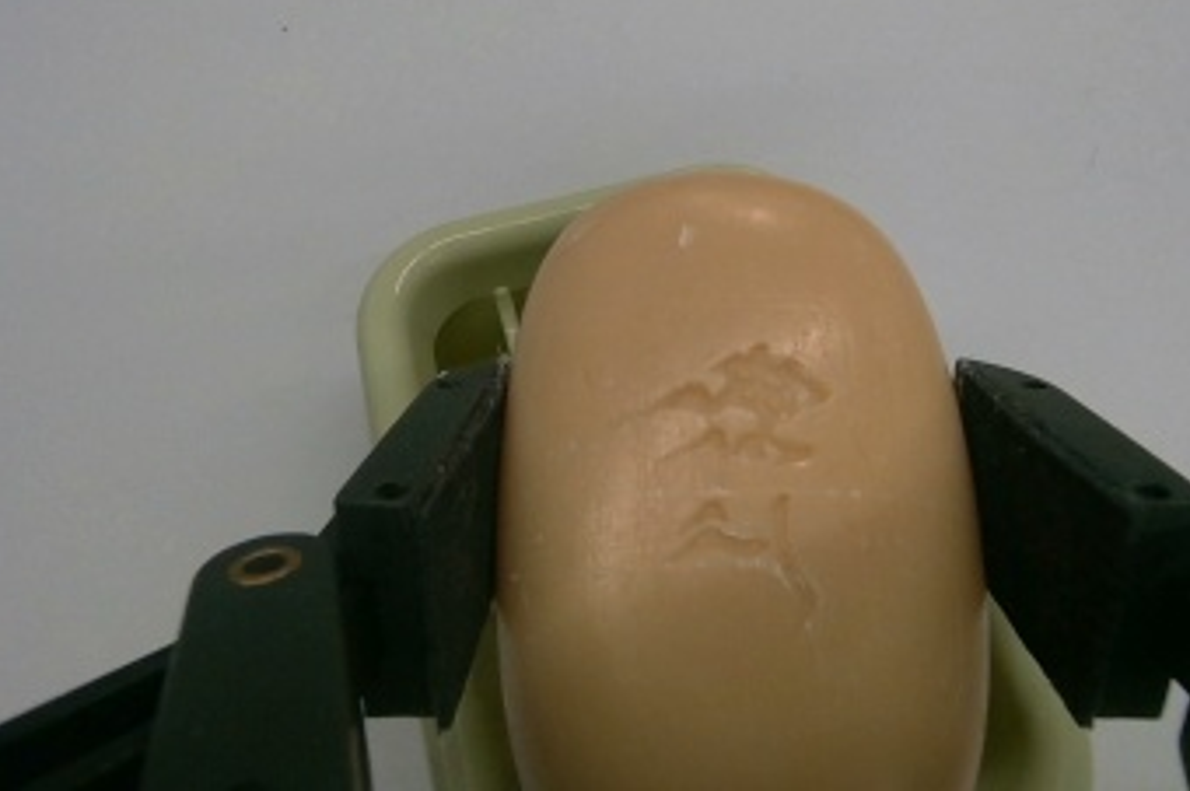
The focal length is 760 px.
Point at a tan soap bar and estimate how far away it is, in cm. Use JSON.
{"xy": [740, 596], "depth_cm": 7.4}
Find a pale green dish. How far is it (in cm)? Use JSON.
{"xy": [446, 292], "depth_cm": 13.9}
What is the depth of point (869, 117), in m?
0.197
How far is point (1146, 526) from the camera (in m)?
0.066
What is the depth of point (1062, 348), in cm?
16.6
